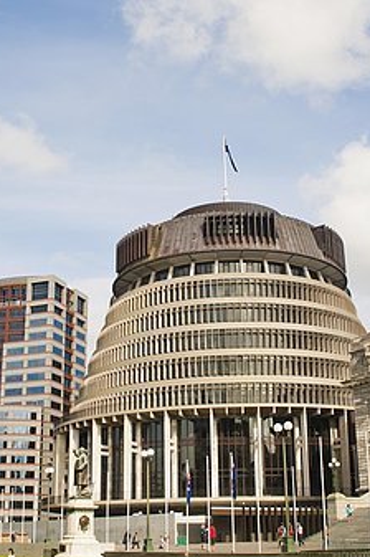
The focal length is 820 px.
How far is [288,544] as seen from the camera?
2489 inches

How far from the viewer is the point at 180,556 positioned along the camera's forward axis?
61851 millimetres

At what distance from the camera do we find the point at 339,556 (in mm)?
45141

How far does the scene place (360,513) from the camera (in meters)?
72.6

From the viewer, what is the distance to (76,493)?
5552 centimetres
